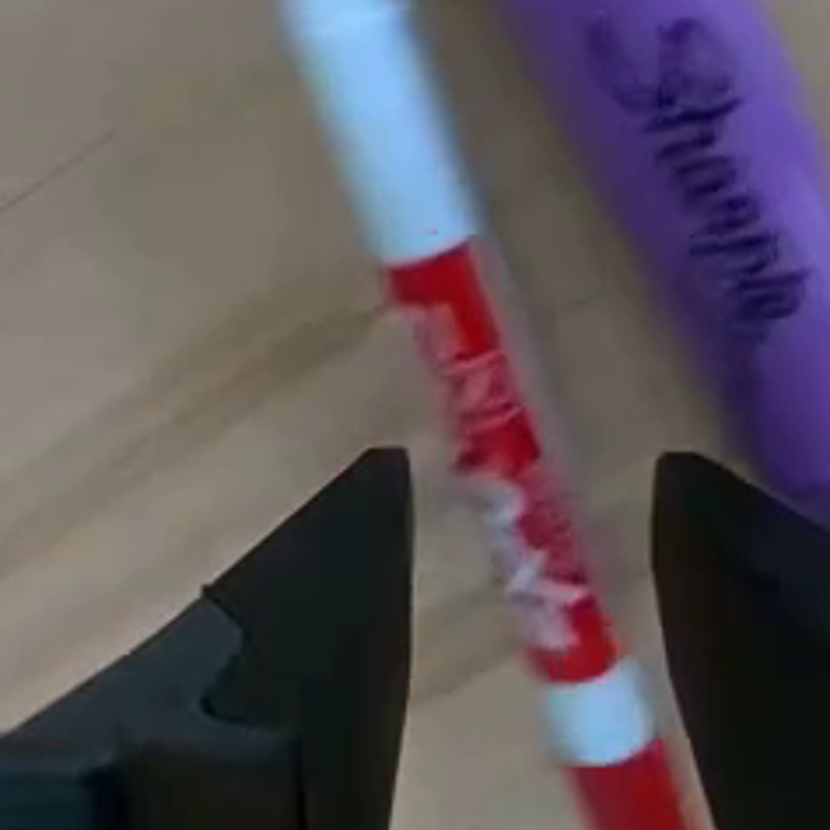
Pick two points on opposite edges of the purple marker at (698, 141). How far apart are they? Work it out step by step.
Physical span: about 1.7 cm
Edges: (604, 189), (798, 92)
Span in pixels = sqrt((798 - 604)^2 + (189 - 92)^2) = 217 px
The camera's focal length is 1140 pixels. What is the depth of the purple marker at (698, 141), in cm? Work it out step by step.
Distance = focal length * physical span / span in pixels = 1140 * 1.7 / 217 = 8.9 cm
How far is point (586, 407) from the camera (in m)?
0.11
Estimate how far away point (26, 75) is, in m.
0.10
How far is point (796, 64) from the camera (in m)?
0.10
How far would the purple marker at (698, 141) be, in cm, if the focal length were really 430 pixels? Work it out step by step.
Distance = focal length * physical span / span in pixels = 430 * 1.7 / 217 = 3.4 cm
